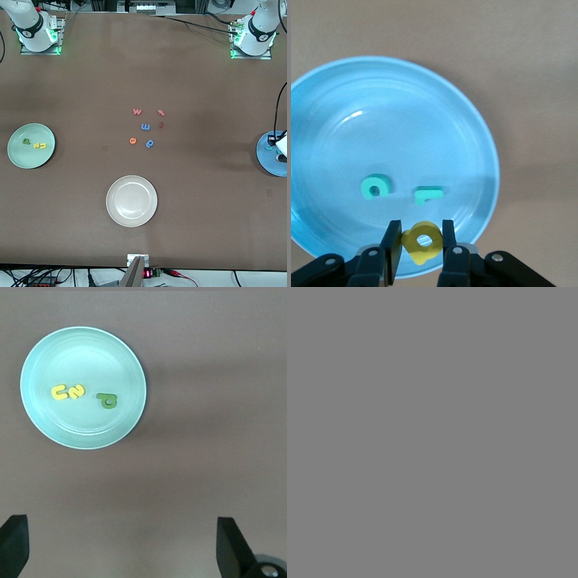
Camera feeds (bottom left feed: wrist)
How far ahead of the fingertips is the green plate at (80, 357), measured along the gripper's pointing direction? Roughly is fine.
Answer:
37 cm
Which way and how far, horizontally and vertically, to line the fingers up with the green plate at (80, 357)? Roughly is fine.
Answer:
9 cm to the left / 10 cm up
